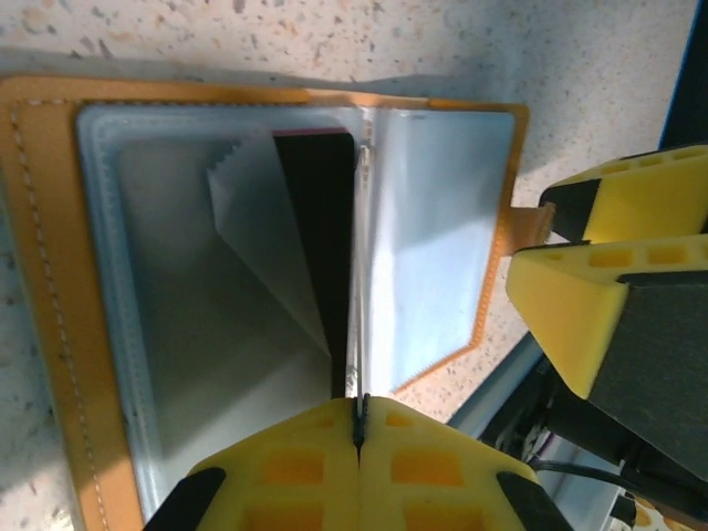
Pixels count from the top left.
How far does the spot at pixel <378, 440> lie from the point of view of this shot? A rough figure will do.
7 cm
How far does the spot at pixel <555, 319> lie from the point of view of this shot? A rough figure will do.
12 cm
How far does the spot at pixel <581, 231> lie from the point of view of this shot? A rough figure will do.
17 cm
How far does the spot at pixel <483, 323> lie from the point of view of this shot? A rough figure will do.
20 cm
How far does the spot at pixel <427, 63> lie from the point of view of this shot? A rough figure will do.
13 cm
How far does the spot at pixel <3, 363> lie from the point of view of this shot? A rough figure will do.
7 cm
